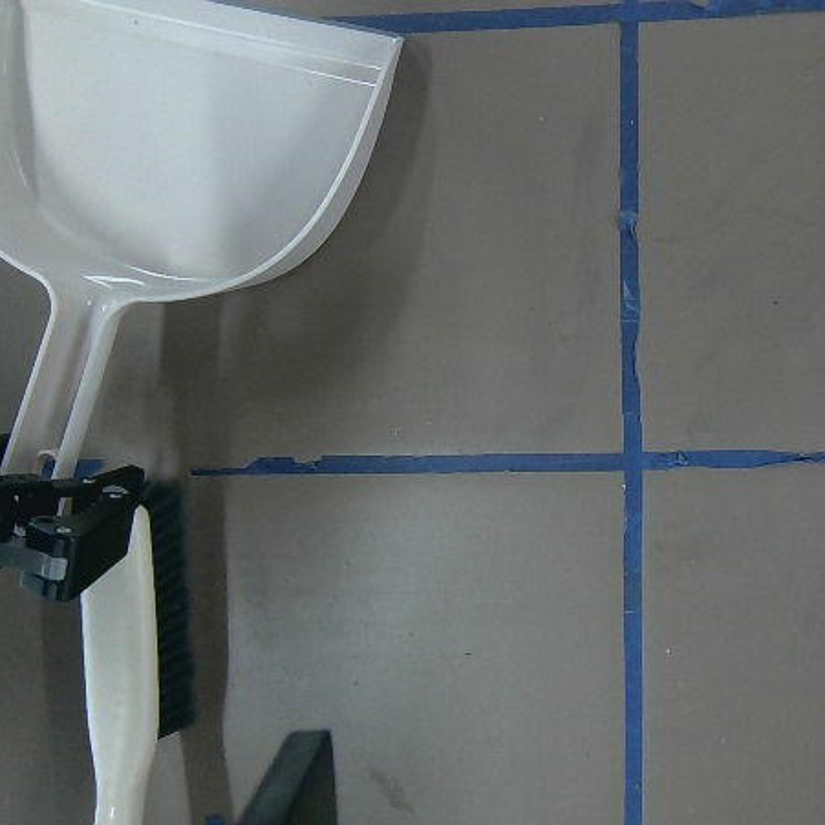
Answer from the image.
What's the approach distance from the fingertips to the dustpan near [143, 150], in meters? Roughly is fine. ~0.33 meters
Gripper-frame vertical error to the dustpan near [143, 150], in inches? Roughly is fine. Up by 7 inches
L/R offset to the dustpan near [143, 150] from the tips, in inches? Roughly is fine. Left by 9 inches
